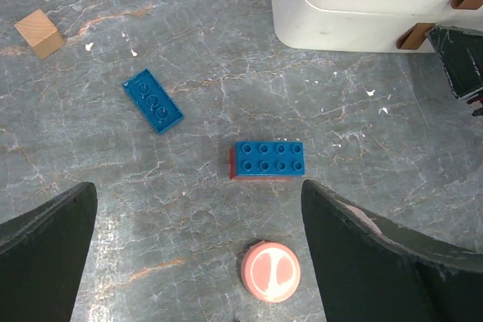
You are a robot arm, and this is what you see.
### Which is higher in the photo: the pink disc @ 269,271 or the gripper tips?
the gripper tips

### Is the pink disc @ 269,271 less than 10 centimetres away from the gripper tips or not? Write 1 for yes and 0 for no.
0

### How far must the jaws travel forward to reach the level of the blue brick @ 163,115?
approx. 6.7 inches

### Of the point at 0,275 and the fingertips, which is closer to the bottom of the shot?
the point at 0,275

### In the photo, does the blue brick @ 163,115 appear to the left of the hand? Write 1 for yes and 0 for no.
1

